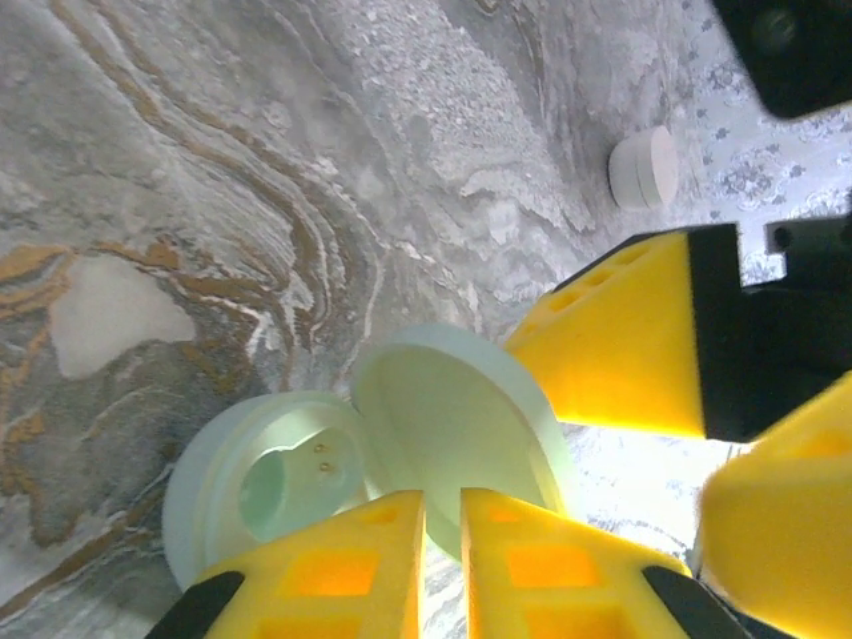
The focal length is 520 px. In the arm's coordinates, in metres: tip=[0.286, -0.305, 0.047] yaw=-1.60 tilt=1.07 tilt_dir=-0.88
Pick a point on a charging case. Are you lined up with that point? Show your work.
Charging case: pixel (401, 454)
Where the gripper would land if lowered straight down: (318, 498)
Offset right in the image ~ 0.003 m
Offset up in the image ~ 0.010 m
Image right, in the arm's axes = (cos(yaw), sin(yaw)) = (cos(-1.60), sin(-1.60)) = (-0.029, -1.000)
Image up, in the arm's axes = (-sin(yaw), cos(yaw)) = (1.000, -0.029)
Move = offset right * image right + offset up * image up = 0.003 * (-0.029, -1.000) + 0.010 * (1.000, -0.029) = (0.010, -0.003) m
Goal = tip + move = (0.286, -0.305) + (0.010, -0.003) = (0.296, -0.308) m
Length of the move = sqrt(0.010**2 + (-0.003)**2) = 0.010 m
Lined up (within 0.02 m)? 0.010 < 0.02, so yes
